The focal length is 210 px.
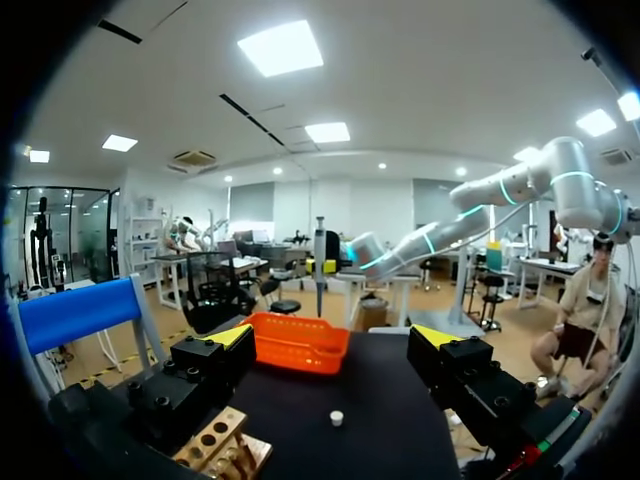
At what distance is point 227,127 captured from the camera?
7.943 ft

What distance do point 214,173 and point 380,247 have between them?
4.76 meters

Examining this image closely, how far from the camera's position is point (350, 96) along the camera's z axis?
192.8 cm

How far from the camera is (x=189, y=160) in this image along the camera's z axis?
3.29 meters

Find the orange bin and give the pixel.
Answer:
(299,342)

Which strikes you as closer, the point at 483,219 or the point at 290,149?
the point at 483,219

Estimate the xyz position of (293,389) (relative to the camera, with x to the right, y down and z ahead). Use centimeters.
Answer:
(-8.0, 30.8, 39.0)

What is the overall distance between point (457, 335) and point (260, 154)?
4285mm

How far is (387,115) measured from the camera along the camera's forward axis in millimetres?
2295

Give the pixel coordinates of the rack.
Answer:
(225, 451)

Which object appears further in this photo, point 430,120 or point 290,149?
point 290,149

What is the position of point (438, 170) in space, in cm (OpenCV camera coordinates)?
(240.8, -176.1, 404.0)

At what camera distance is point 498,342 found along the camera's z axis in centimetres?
157.3

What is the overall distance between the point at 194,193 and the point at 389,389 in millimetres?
6101

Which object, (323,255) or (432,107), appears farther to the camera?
(432,107)

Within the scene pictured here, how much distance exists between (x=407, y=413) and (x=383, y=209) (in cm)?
510.3

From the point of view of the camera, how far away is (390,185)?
16.490ft

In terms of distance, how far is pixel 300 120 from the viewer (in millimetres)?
2501

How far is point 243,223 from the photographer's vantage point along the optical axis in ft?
19.44
